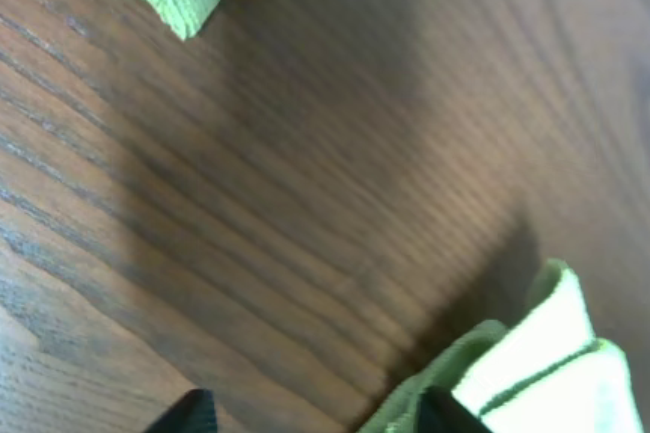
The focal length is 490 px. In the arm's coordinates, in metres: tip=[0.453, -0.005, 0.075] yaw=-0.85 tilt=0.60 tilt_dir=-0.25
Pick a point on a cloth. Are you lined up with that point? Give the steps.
Cloth: pixel (537, 377)
Spot straight below the gripper: (186, 308)
Offset right in the image ~ 0.127 m
Offset up in the image ~ -0.033 m
Image right, in the arm's axes = (cos(yaw), sin(yaw)) = (cos(-0.85), sin(-0.85)) = (0.660, -0.751)
Image up, in the arm's axes = (-sin(yaw), cos(yaw)) = (0.751, 0.660)
Move = offset right * image right + offset up * image up = 0.127 * (0.660, -0.751) + (-0.033) * (0.751, 0.660) = (0.059, -0.117) m
Goal = tip + move = (0.453, -0.005) + (0.059, -0.117) = (0.512, -0.122) m
Distance to move = sqrt(0.059**2 + (-0.117)**2) = 0.131 m
Lined up (within 0.02 m)? 0.131 >= 0.02, so no
